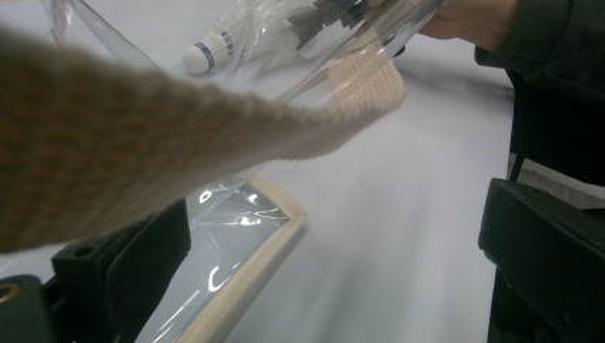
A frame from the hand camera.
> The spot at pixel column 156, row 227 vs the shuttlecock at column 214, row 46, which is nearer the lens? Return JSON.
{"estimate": "spot at pixel column 156, row 227"}
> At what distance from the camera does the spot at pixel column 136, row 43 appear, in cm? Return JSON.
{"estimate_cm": 31.4}
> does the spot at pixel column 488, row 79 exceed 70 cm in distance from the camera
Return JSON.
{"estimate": false}
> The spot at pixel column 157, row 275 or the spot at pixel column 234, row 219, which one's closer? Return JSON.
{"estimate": "spot at pixel column 157, row 275"}
